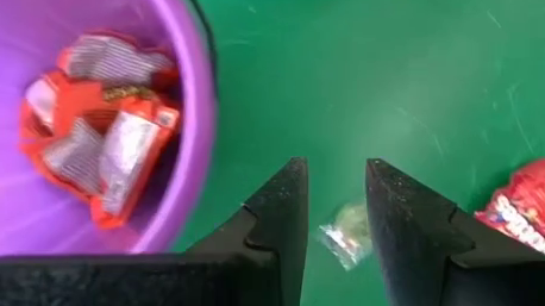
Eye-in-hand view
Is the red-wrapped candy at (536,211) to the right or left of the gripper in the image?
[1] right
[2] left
[1]
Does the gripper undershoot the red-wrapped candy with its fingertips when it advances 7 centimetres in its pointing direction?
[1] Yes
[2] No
[1]
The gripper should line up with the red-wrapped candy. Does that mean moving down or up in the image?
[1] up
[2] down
[2]
